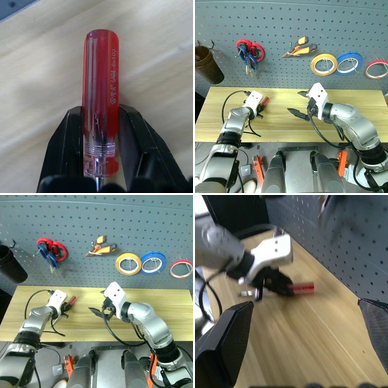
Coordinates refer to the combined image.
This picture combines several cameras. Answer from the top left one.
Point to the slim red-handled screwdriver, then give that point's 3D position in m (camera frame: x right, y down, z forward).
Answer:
(100, 95), at (0.002, 0.000, 0.094)

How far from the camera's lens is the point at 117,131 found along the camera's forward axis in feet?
0.321

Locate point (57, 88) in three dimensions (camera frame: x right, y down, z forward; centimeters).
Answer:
(-2.9, -0.6, 11.8)

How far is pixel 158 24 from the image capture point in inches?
4.66

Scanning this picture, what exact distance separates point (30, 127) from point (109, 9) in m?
0.107

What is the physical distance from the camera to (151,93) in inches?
4.49

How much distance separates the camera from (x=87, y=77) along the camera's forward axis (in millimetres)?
99

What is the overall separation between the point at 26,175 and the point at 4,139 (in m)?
0.031

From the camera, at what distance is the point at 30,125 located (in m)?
0.116

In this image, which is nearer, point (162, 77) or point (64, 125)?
point (64, 125)

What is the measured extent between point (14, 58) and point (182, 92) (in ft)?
0.416

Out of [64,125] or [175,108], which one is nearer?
[64,125]

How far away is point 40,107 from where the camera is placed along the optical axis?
0.385ft

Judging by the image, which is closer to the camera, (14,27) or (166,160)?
(166,160)

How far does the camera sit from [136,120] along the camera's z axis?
81mm

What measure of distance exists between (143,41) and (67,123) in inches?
3.20

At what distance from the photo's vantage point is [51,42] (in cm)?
12.4

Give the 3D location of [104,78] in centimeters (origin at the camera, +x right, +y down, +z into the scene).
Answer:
(0.4, -1.0, 9.6)
